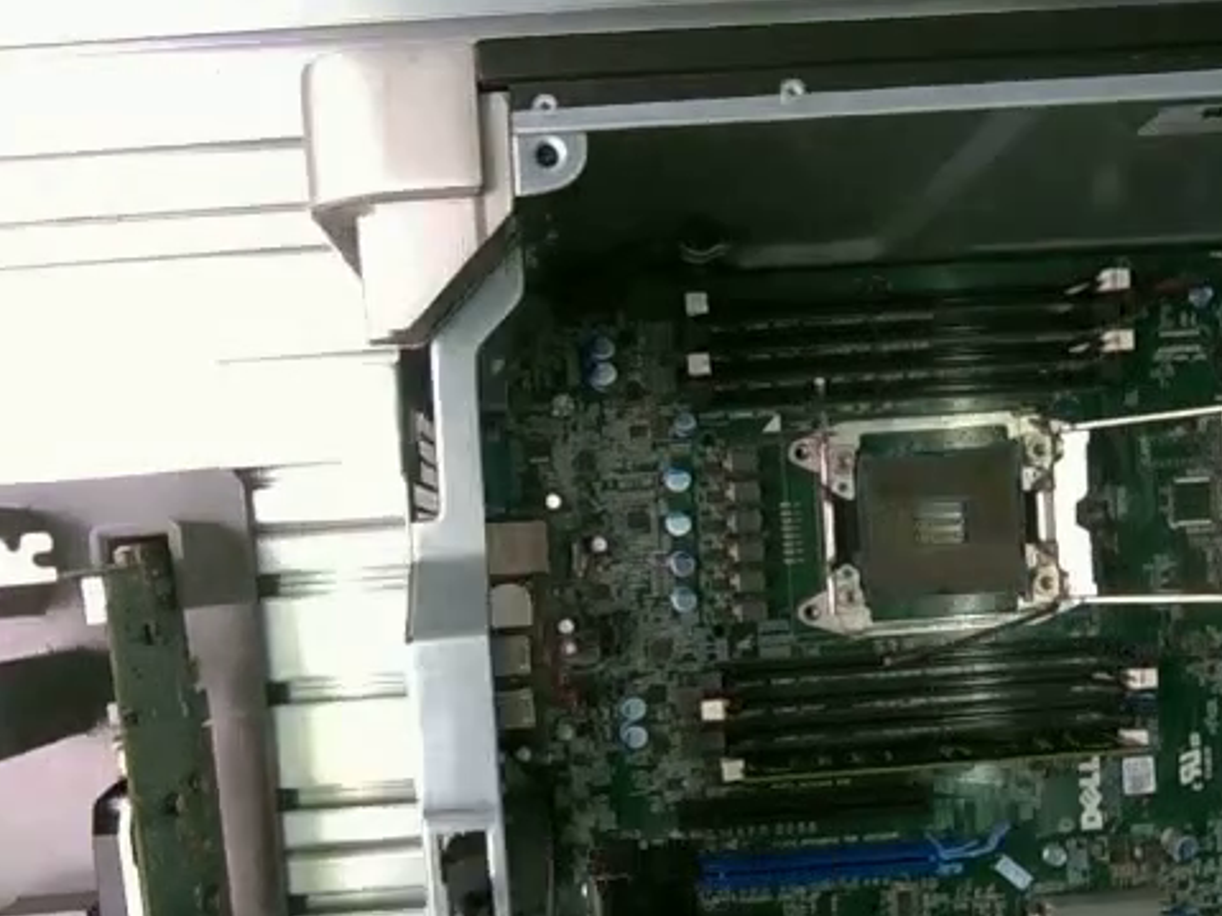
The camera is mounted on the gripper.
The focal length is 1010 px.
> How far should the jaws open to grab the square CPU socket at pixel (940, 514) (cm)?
5.8 cm
